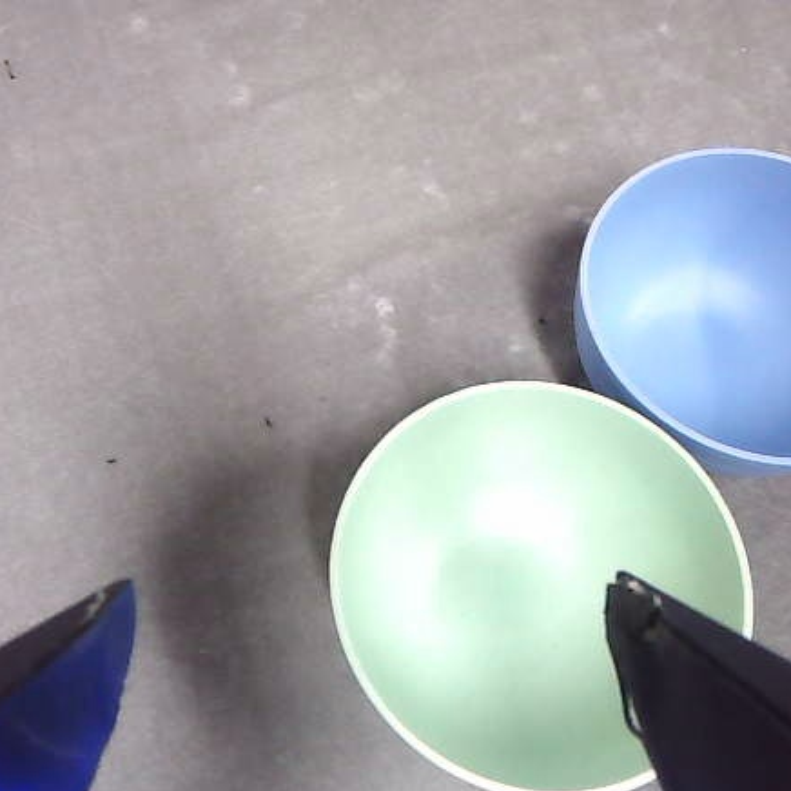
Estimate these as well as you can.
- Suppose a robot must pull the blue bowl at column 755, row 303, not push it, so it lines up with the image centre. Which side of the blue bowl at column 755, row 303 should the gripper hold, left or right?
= left
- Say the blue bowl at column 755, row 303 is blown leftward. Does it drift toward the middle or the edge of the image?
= the middle
